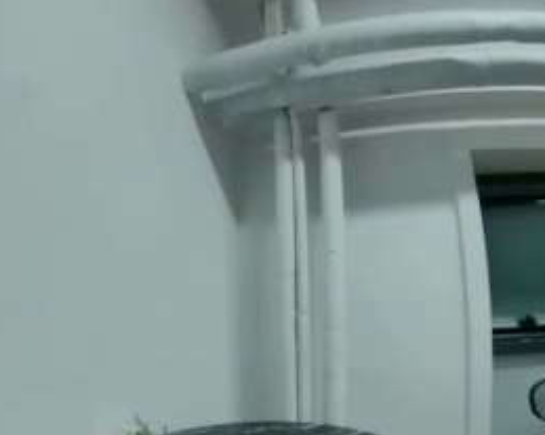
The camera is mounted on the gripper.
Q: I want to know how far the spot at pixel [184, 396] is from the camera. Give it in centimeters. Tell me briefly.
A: Close to 91.8 cm.
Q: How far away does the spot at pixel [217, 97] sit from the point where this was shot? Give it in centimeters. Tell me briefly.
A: Around 138.2 cm.
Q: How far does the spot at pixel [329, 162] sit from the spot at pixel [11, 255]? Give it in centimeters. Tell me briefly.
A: My estimate is 110.6 cm.
